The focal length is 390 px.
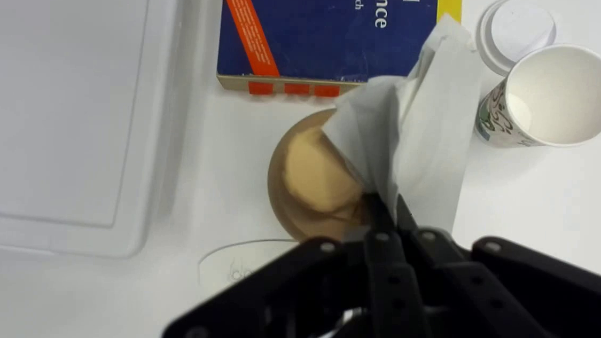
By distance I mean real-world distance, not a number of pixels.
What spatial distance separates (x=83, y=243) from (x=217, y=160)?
6.31 inches

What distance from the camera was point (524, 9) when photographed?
1.342 feet

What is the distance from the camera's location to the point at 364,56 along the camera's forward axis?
389 mm

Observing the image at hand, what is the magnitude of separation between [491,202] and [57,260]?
1.575 feet

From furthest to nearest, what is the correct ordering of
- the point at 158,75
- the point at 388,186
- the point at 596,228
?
the point at 596,228, the point at 158,75, the point at 388,186

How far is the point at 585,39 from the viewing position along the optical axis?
0.42 meters

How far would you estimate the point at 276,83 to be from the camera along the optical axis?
0.40 metres

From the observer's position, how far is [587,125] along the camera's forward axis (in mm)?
324

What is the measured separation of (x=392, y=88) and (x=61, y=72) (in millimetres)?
290

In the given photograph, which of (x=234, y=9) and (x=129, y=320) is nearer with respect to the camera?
(x=234, y=9)

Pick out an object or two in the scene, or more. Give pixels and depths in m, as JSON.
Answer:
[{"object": "crumpled white napkin", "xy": [440, 132], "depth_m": 0.164}]

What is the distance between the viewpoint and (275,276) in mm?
105

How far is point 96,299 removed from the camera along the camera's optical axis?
43.6cm

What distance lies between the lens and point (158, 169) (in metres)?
0.33

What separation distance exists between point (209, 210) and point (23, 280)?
0.727ft

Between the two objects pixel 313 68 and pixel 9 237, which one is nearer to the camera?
pixel 9 237

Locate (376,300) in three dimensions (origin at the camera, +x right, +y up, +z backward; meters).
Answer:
(0.018, -0.030, -0.089)

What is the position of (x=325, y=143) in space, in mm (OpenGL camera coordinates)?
(11, 11, -172)
